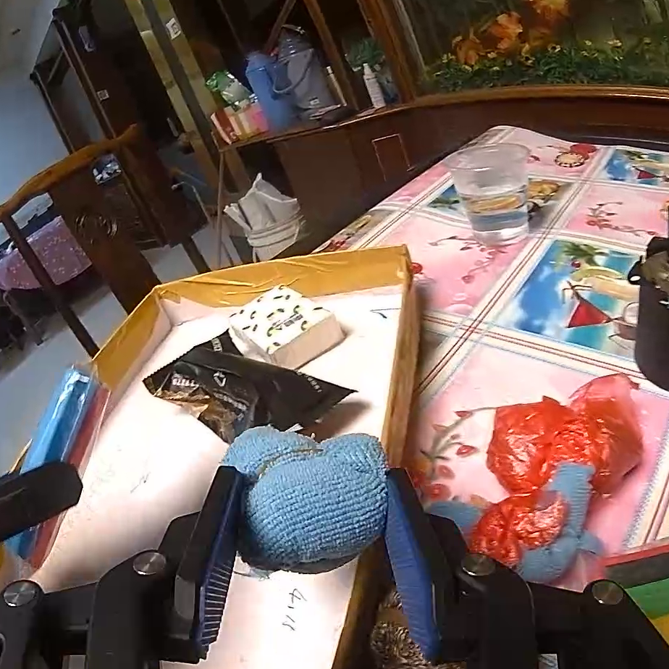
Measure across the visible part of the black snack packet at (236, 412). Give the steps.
Actual span ≈ 5.3 cm
Endpoints: (224, 441), (258, 361)
Span in pixels = √((258 − 224)² + (441 − 361)²) = 87 px
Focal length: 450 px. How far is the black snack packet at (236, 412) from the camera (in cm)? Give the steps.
Distance from the camera = focal length × actual span / span in pixels = 450 × 5.3 / 87 = 27.4 cm
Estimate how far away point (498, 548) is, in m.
0.136
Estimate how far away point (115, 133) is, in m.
3.137
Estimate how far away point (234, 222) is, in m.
2.053
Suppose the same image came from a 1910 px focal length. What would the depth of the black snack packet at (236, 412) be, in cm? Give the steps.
Distance from the camera = focal length × actual span / span in pixels = 1910 × 5.3 / 87 = 116.4 cm
